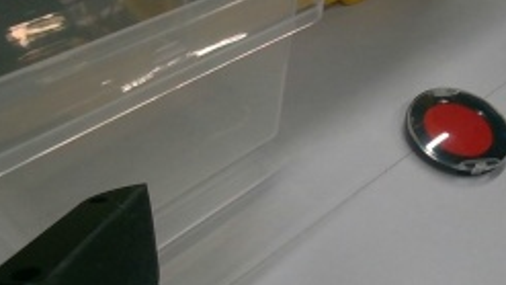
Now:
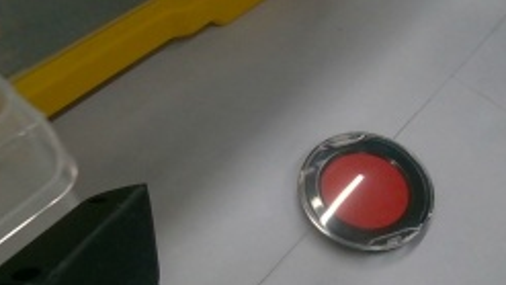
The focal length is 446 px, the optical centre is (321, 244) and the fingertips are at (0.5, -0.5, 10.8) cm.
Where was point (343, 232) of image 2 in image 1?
[439, 154]
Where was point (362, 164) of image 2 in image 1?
[456, 111]
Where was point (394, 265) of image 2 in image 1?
[476, 188]
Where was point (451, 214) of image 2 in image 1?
out of view
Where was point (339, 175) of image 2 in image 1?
[438, 116]
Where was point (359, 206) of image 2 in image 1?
[453, 139]
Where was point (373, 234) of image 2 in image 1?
[464, 158]
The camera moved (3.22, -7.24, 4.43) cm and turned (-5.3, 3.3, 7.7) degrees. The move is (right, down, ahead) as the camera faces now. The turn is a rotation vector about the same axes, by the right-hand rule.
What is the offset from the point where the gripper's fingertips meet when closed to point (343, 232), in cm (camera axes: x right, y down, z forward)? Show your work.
Same point in image 1: (439, 154)
Lens distortion: small
With the camera's turn undone = (439, 154) rotated by (5.3, -3.3, -7.7) degrees = (399, 98)
Shift in y = 98 - 232 = -134 px
Pixels from centre = 98 - 244 = -146 px
Depth = (focal length * move down - pixels from centre * move ahead) / shift = (446 * (-7.24) - (-146) * 4.43) / (-134) = (-3229.04 - (-646.78)) / (-134) = -2582.26 / (-134) = 19.3 cm
Right of the camera = (x - centre x) * depth / focal length = (343 - 321) * 19.3 / 446 = 1.0 cm
Down from the camera = (y - centre y) * depth / focal length = (232 - 244) * 19.3 / 446 = -0.5 cm
From the fingertips = (right, down, depth) - fingertips = (1.0, -0.5, 19.3) - (0.5, -0.5, 10.8) = (0.5, 0.0, 8.5) cm
Would the fingertips close on that exact spot? no
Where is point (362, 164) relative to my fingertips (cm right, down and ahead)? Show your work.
Same point in image 1: (456, 111)
Lens distortion: small
With the camera's turn undone = (456, 111) rotated by (5.3, -3.3, -7.7) degrees = (411, 51)
Shift in y = 51 - 164 = -113 px
Pixels from centre = 51 - 244 = -193 px
Depth = (focal length * move down - pixels from centre * move ahead) / shift = (446 * (-7.24) - (-193) * 4.43) / (-113) = (-3229.04 - (-854.99)) / (-113) = -2374.05 / (-113) = 21.0 cm
Right of the camera = (x - centre x) * depth / focal length = (362 - 321) * 21.0 / 446 = 1.9 cm
Down from the camera = (y - centre y) * depth / focal length = (164 - 244) * 21.0 / 446 = -3.8 cm
From the fingertips = (right, down, depth) - fingertips = (1.9, -3.8, 21.0) - (0.5, -0.5, 10.8) = (1.4, -3.3, 10.2) cm
Would the fingertips close on that exact spot? no
